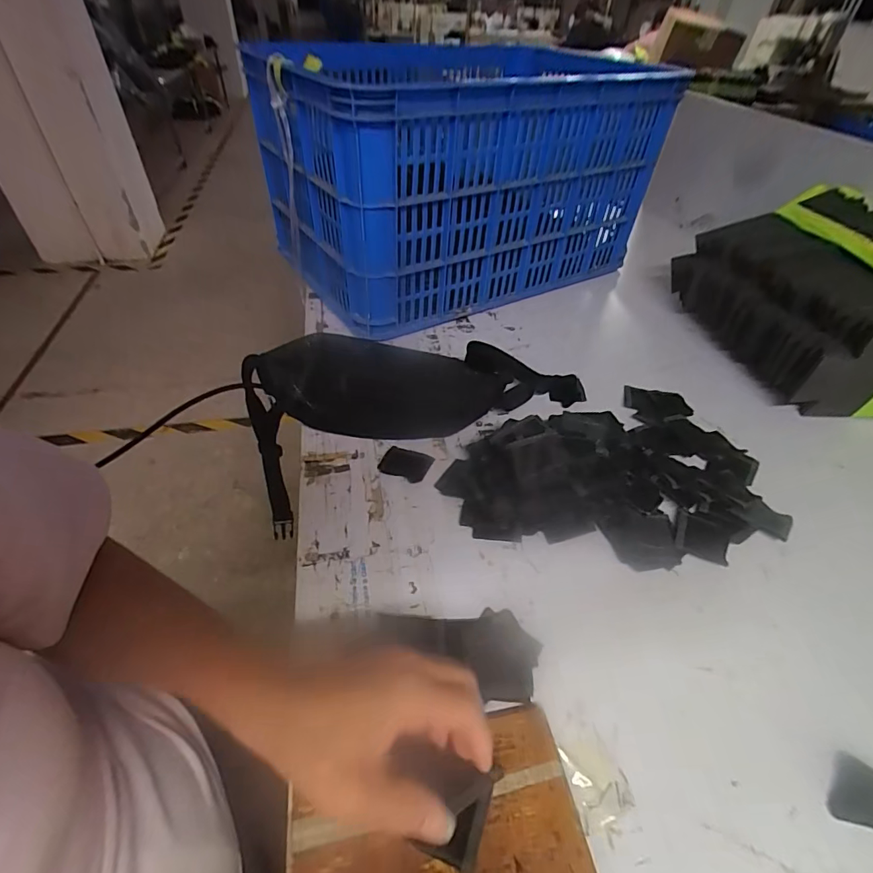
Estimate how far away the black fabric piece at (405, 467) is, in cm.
51.0
